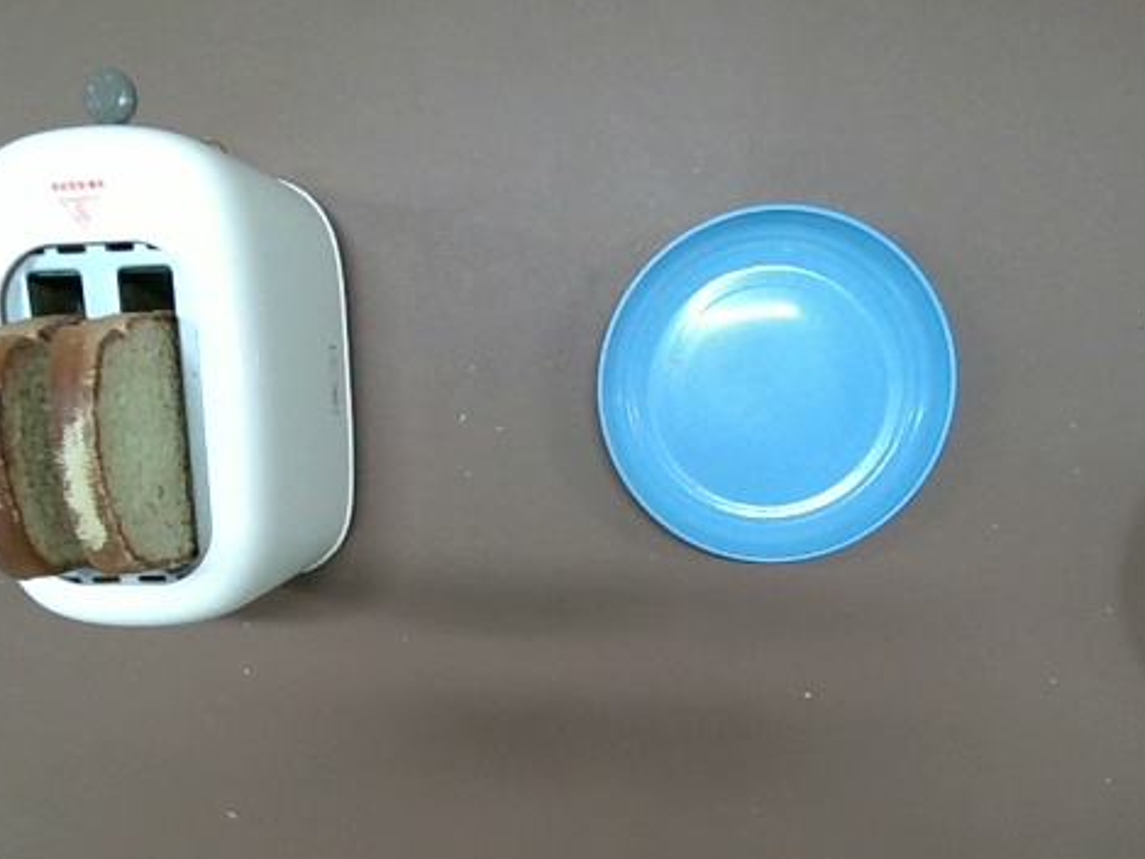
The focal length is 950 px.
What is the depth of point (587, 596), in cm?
58.2
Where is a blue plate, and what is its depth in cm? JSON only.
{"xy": [780, 355], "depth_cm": 54.2}
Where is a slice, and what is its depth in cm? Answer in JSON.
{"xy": [118, 401], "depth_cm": 36.6}
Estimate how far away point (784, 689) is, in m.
0.584
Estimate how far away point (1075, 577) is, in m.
0.560
